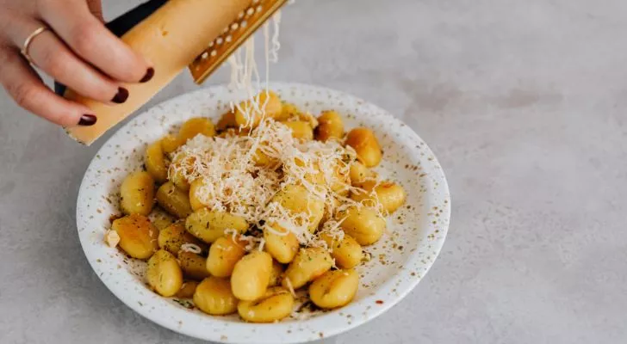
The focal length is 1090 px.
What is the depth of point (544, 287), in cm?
66.5
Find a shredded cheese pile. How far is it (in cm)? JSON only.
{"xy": [270, 179], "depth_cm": 65.7}
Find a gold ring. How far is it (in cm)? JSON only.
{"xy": [30, 41], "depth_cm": 55.7}
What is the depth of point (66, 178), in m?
0.735
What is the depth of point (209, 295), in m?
0.595
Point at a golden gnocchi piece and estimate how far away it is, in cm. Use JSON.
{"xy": [214, 224], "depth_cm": 61.9}
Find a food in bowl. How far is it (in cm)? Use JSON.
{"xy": [257, 210], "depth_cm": 63.1}
